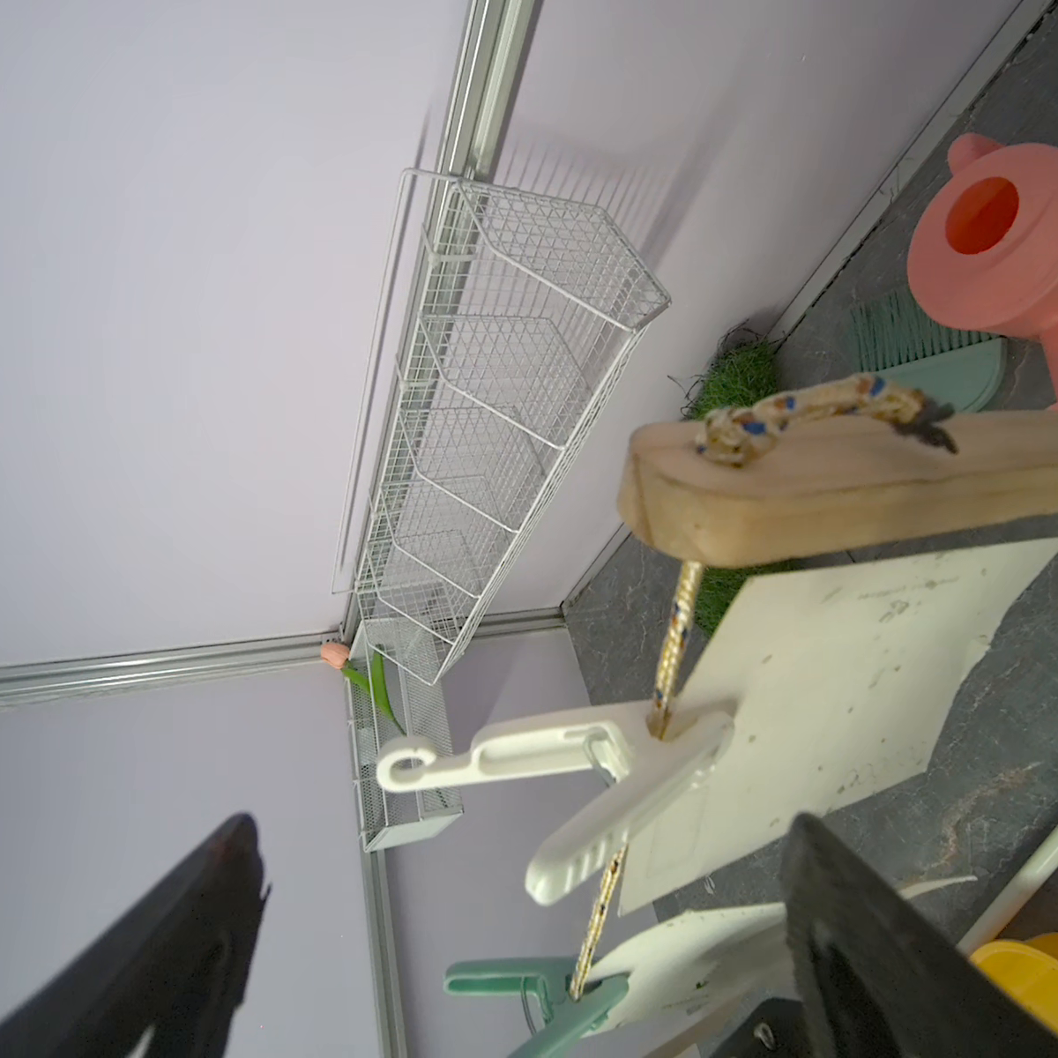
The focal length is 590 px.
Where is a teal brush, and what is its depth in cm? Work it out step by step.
Position in the image: (931, 358)
Opposite edges: (850, 315), (1001, 377)
Apparent size = √((1001 - 850)² + (377 - 315)²) = 163 px
Real size ≈ 13.7 cm
Depth = focal length × real size / apparent size = 590 × 13.7 / 163 = 49.6 cm
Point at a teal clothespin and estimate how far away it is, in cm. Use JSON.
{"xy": [561, 1016], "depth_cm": 18.7}
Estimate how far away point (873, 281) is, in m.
0.532
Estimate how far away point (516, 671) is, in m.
1.056
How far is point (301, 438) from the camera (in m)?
0.568
